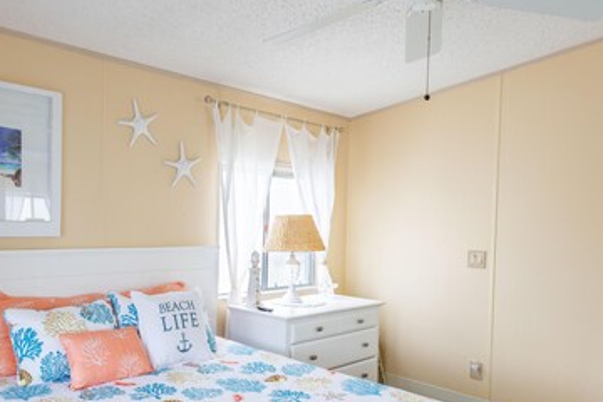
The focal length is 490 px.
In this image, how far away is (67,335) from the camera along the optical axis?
1970mm

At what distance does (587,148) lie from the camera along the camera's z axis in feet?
11.0

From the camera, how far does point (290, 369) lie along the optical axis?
7.72 ft

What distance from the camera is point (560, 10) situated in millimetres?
1923

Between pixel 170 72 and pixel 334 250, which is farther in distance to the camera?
pixel 334 250

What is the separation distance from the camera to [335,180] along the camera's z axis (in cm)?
438

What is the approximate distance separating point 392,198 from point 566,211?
47.7 inches

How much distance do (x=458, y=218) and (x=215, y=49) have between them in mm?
2140

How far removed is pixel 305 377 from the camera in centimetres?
224

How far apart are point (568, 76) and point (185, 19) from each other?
2411 mm

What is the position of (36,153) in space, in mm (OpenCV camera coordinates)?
(-1404, -255, 2417)

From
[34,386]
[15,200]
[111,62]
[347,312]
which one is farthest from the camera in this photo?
[347,312]

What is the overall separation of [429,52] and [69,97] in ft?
6.02

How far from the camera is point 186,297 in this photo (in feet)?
8.39

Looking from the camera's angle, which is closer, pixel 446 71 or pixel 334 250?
pixel 446 71

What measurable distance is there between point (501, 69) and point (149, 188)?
2483 millimetres

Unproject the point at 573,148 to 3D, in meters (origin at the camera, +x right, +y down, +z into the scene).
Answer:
(1.63, -0.31, 3.40)

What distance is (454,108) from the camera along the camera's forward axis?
389cm

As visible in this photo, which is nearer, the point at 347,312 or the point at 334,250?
the point at 347,312

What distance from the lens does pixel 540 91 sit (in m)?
3.54

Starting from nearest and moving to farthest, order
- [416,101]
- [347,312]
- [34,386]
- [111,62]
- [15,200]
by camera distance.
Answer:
1. [34,386]
2. [15,200]
3. [111,62]
4. [347,312]
5. [416,101]

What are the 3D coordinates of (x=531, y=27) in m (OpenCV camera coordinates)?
(1.23, -0.94, 3.06)

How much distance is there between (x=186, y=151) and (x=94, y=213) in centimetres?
79
